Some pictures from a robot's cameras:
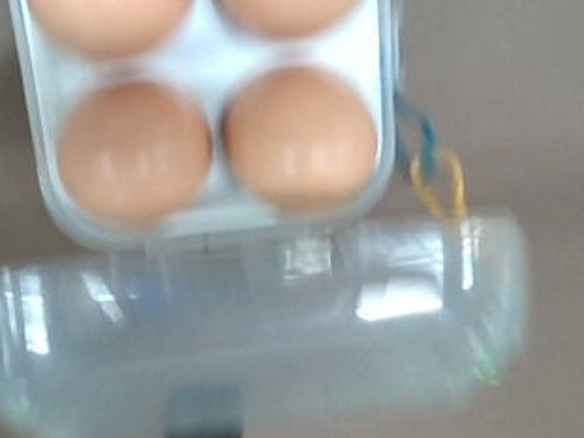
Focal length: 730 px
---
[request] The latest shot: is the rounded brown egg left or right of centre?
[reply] Left.
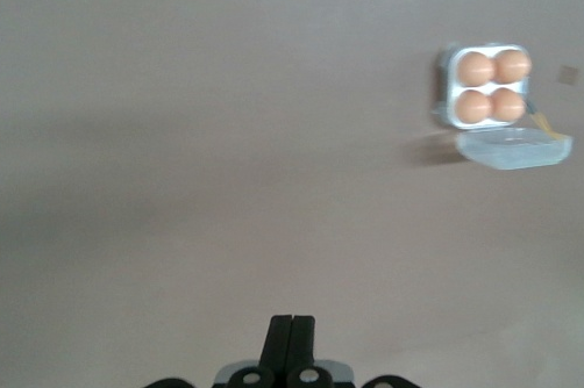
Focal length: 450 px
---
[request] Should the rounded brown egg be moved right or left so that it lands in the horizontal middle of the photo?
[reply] Left.
